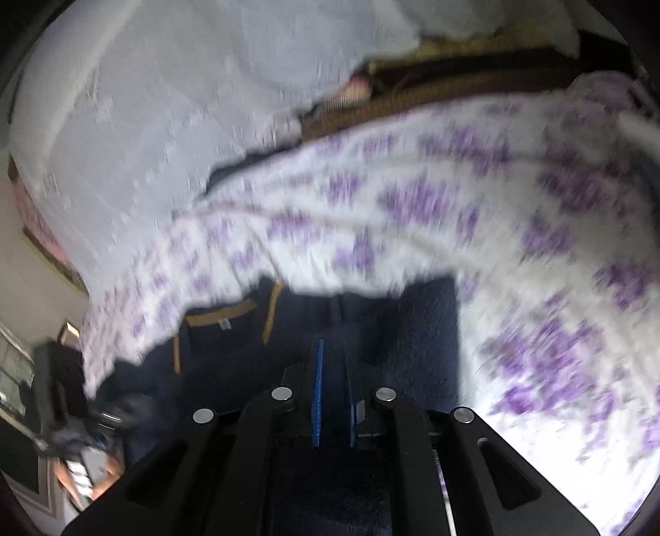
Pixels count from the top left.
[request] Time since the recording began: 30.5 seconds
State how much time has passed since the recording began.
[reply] 30.5 seconds have passed since the recording began.
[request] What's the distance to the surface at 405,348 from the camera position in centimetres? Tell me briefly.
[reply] About 13.4 cm from the camera.
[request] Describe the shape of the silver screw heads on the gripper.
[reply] The silver screw heads are round.
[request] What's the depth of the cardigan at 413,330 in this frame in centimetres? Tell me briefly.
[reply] Depth: 13.7 cm.
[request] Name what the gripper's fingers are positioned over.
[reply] A dark navy garment
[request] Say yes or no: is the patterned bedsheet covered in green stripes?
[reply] No
